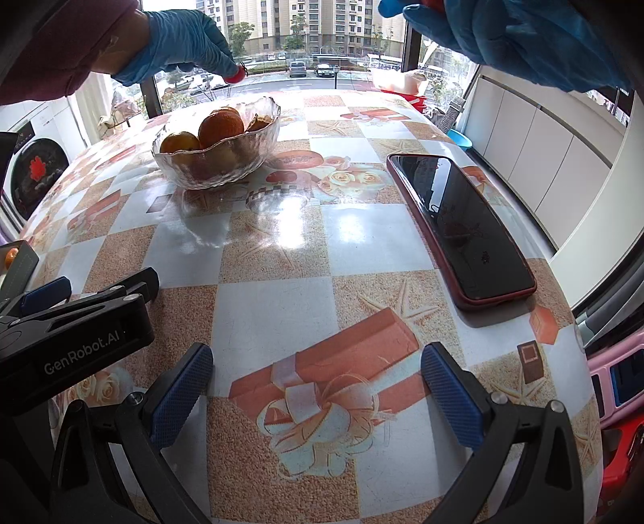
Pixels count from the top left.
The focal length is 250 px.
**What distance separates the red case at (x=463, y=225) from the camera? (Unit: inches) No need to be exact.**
6 in

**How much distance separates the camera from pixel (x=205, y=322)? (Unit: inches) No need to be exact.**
5 in

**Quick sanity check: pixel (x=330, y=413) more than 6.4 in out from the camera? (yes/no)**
No

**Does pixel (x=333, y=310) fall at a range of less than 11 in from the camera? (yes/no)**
Yes

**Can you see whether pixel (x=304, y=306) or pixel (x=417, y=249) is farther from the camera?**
Pixel (x=417, y=249)

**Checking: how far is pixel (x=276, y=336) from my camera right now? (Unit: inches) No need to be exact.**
5 in

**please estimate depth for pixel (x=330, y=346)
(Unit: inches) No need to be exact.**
5 in

